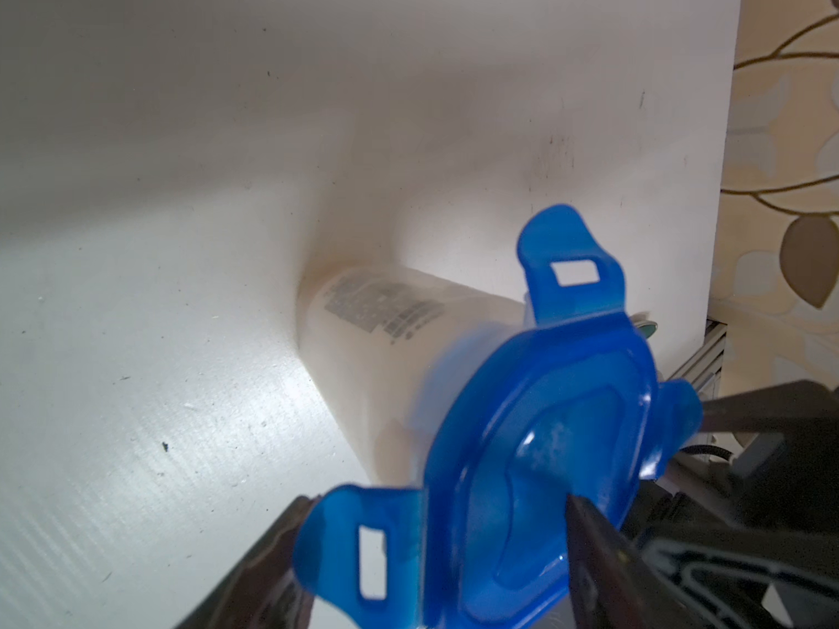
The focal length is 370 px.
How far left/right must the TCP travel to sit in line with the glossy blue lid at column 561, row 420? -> Right by 1.2 in.
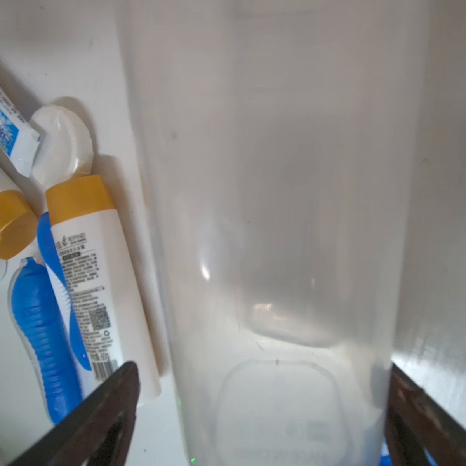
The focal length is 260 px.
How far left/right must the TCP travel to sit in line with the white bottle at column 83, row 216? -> Left by 3.6 in.
